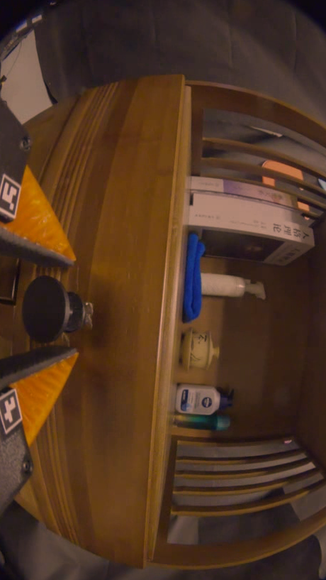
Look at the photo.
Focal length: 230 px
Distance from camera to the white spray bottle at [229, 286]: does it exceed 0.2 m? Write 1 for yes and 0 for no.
1
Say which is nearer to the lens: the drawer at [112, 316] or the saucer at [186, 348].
the drawer
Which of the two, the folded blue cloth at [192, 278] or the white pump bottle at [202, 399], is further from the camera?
the white pump bottle
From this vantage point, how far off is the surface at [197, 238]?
0.363 m
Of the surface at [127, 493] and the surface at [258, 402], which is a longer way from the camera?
the surface at [258, 402]
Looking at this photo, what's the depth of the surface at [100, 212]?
0.153 m
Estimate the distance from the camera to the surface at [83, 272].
0.147 m
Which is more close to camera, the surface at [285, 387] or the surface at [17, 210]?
the surface at [17, 210]
